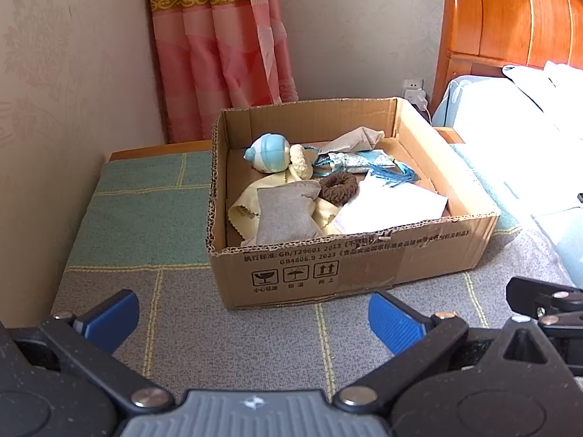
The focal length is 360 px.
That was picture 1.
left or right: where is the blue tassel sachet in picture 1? right
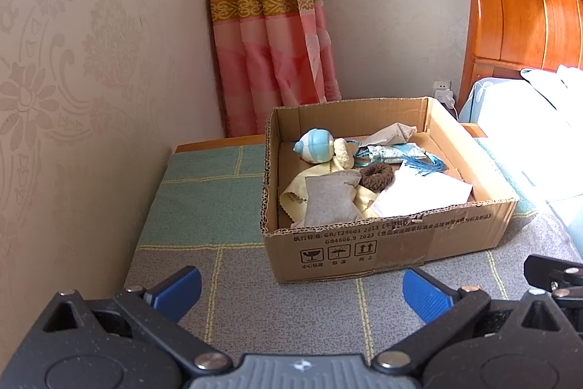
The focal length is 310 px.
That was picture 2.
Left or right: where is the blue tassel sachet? right
